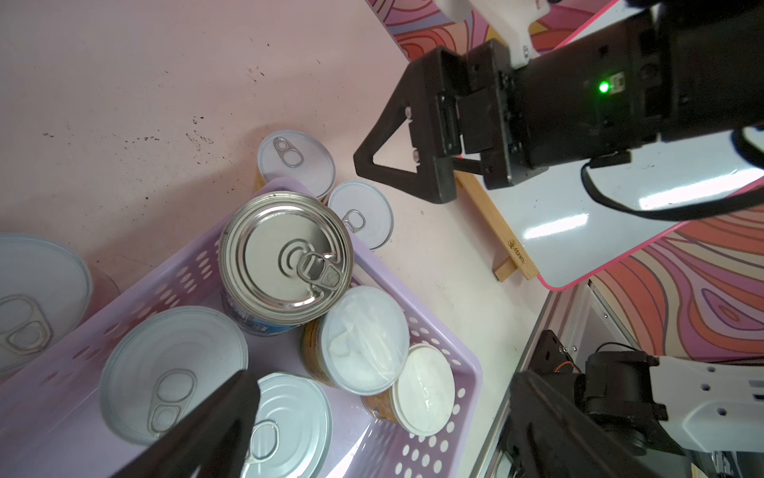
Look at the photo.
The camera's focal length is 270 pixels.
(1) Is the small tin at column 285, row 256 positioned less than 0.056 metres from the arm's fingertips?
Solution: no
